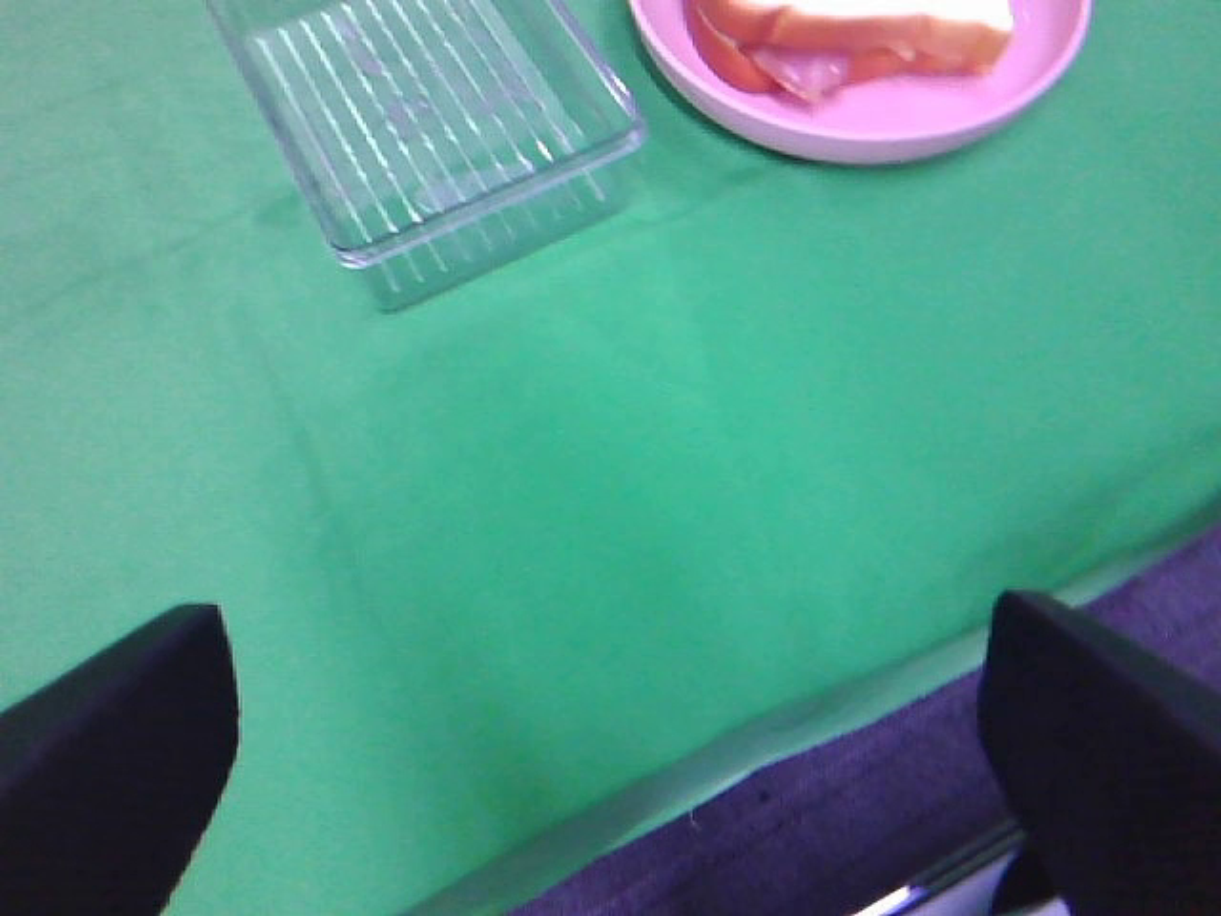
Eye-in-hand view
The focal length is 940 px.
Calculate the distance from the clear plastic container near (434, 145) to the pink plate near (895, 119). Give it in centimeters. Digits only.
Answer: 21
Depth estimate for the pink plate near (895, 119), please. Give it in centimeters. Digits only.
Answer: 42
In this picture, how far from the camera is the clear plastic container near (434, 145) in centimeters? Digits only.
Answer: 43
